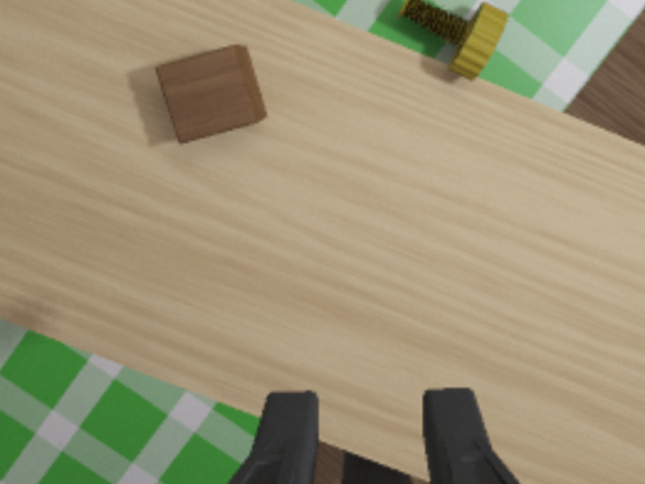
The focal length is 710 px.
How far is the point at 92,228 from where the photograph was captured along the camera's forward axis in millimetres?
406

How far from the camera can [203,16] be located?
370 millimetres

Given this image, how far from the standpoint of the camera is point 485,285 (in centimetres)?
39.7

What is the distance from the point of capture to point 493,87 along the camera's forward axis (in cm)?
36.7

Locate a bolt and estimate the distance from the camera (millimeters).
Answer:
(463, 33), 337 millimeters

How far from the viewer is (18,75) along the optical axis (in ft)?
1.27

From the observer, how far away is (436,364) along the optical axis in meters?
0.41

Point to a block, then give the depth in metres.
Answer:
[211, 92], 0.341 metres

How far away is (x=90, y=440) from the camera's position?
1.447 feet
